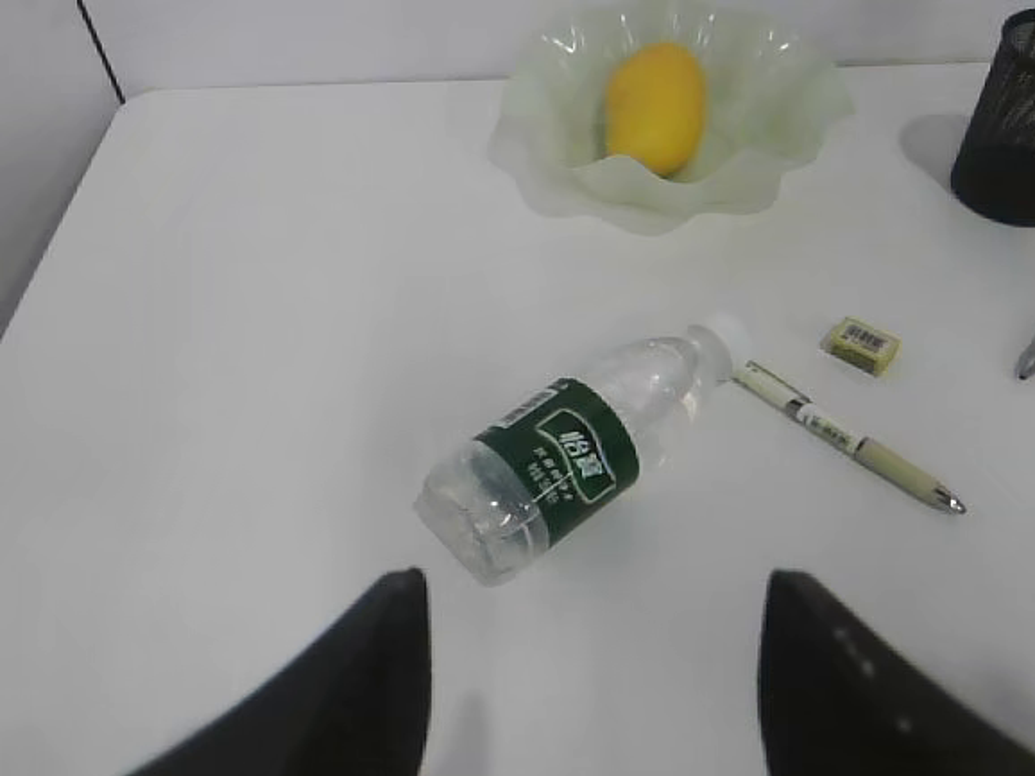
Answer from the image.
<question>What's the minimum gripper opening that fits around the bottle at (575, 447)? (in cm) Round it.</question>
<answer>About 6cm, judging by the image.</answer>
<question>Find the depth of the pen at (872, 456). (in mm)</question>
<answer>Somewhere near 426mm.</answer>
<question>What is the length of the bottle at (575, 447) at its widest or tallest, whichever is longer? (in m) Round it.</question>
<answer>Maybe 0.18m.</answer>
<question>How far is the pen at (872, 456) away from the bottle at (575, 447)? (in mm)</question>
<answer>It's about 154mm.</answer>
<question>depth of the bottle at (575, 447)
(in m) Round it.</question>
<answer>Approximately 0.37m.</answer>
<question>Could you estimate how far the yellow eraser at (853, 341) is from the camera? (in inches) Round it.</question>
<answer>19in from the camera.</answer>
